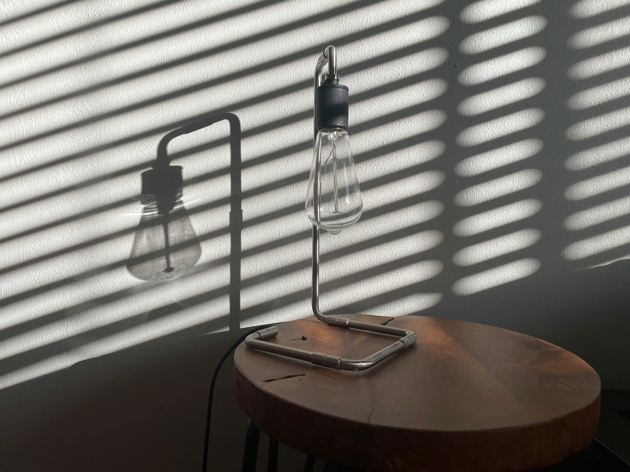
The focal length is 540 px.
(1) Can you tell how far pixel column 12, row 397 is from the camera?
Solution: Roughly 85.9 cm from the viewpoint.
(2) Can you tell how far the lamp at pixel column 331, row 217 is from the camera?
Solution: Roughly 62.9 cm from the viewpoint.
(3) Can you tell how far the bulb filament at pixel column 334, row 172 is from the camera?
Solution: Roughly 63.0 cm from the viewpoint.
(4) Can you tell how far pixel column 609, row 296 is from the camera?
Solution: Roughly 86.0 cm from the viewpoint.
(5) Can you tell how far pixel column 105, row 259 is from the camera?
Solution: Roughly 85.0 cm from the viewpoint.
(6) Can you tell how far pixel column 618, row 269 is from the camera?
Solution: Roughly 85.9 cm from the viewpoint.
